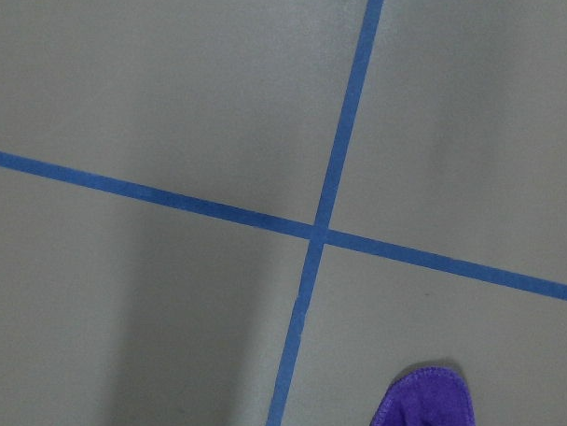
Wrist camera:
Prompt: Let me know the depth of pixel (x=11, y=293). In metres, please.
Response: It's roughly 0.297m from the lens.

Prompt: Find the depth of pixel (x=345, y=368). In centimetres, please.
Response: 28.6cm from the camera.

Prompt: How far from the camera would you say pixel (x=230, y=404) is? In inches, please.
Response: The camera is 11.4in from pixel (x=230, y=404).

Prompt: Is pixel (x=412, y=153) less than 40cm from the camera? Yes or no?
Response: Yes.

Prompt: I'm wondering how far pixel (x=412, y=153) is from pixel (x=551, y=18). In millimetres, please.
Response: Just about 123mm.

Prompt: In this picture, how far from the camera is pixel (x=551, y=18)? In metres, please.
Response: Close to 0.271m.

